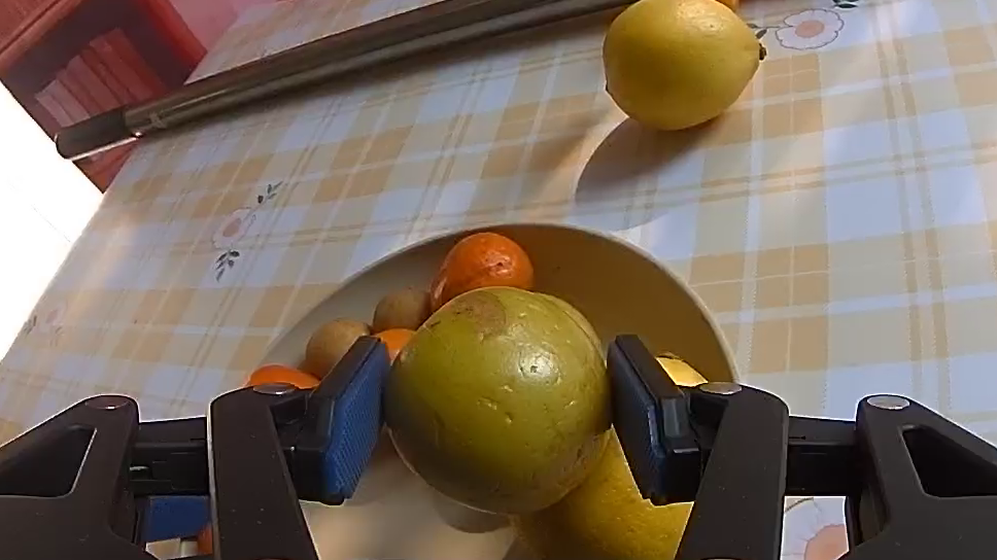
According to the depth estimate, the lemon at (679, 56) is 0.28 meters from the camera.
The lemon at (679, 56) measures 0.06 meters across.
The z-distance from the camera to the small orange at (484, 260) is 0.26 meters.
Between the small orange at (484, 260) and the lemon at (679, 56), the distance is 0.11 meters.
